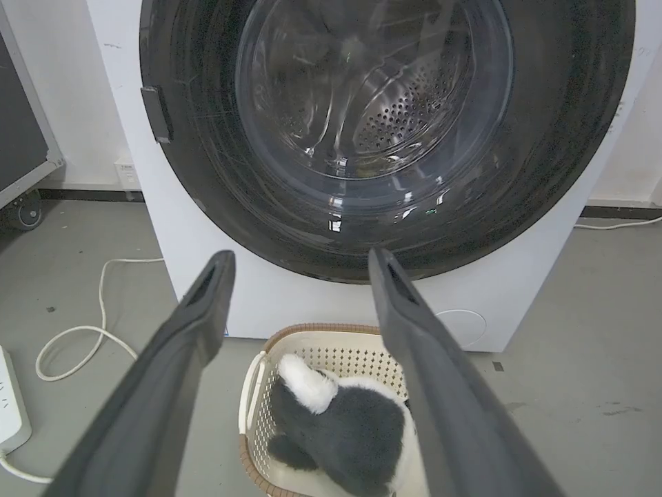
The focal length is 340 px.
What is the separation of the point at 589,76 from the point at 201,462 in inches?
27.17

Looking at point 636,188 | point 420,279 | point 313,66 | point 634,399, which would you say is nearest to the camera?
point 313,66

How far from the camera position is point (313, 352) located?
54.4 cm

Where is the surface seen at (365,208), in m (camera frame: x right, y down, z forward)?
(0.047, -0.055, 0.466)

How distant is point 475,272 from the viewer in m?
0.523

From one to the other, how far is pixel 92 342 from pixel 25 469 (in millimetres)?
239

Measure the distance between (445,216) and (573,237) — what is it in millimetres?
793

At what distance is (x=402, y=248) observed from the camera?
44.8 centimetres

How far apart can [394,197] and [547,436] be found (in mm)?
472

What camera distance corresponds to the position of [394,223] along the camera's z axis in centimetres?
44.7

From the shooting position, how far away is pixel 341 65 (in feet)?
1.276

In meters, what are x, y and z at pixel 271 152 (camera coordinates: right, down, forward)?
(-0.080, -0.127, 0.439)

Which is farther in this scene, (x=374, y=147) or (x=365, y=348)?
(x=365, y=348)

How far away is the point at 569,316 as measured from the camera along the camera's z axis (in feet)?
2.498

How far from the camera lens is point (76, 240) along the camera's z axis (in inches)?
36.99

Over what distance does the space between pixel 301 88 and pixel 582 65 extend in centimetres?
29.0

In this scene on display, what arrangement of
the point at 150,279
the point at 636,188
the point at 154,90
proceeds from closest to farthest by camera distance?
the point at 154,90, the point at 150,279, the point at 636,188

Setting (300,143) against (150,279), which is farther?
(150,279)

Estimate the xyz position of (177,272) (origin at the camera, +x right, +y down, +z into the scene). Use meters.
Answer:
(-0.257, 0.041, 0.547)

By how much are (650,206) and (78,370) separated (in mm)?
1556

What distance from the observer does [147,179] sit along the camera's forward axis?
0.440 meters

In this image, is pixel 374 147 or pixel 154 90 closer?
pixel 154 90

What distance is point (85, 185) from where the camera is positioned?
107.2 centimetres
